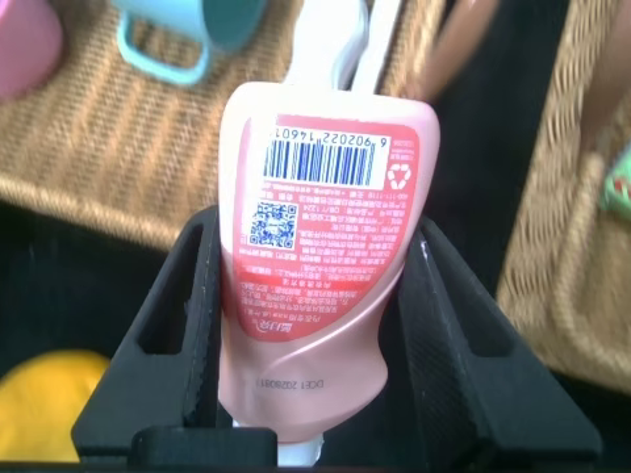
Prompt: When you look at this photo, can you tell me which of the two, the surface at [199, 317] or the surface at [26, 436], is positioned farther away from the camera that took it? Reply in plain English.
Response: The surface at [26, 436] is farther.

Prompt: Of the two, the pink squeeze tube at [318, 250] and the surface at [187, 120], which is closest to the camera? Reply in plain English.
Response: Should be the pink squeeze tube at [318, 250].

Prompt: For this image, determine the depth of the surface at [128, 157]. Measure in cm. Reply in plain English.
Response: The depth is 26.5 cm.

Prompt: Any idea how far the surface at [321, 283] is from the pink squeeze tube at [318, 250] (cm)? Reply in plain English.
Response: Somewhere around 0.9 cm.

